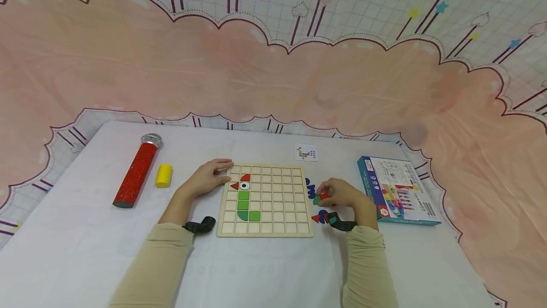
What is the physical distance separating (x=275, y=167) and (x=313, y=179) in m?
0.118

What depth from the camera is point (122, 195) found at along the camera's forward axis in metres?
0.452

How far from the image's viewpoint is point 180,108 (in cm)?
60.0

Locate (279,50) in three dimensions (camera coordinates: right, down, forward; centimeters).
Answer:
(0.1, -25.3, 45.1)

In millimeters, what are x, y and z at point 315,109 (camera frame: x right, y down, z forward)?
(112, -152, 622)

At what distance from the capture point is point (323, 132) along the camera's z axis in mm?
718

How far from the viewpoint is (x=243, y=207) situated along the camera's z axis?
0.504 meters

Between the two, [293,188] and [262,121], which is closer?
[293,188]

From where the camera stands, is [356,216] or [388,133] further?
[388,133]

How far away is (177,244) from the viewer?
37.8 cm

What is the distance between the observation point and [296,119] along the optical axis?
66.1 cm

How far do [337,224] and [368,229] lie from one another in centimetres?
6.0

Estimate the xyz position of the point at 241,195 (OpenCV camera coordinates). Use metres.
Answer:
(-0.097, 0.117, 0.526)

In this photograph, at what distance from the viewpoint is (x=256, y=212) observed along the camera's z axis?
50.2cm

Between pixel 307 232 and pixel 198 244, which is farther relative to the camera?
pixel 307 232

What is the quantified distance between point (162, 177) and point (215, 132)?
0.233 metres

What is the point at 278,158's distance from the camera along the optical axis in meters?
0.633

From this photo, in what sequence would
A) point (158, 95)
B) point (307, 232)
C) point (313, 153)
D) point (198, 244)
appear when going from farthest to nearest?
point (313, 153) > point (158, 95) > point (307, 232) > point (198, 244)

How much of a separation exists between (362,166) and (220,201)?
0.431m

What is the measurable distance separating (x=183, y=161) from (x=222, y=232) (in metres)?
0.252

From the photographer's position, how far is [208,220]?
45.3 cm

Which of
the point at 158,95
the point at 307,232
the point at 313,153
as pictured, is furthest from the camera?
the point at 313,153

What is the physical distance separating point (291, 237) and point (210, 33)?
1.710ft
